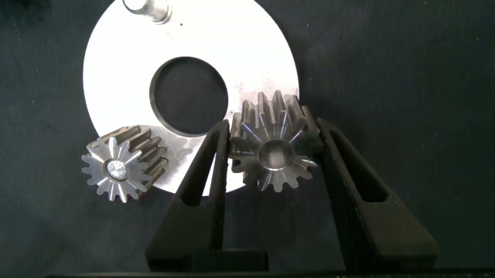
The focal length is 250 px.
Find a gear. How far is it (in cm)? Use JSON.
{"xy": [124, 158], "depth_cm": 14.0}
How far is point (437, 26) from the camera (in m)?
0.143
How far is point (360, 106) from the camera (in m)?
0.158
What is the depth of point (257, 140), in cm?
10.5
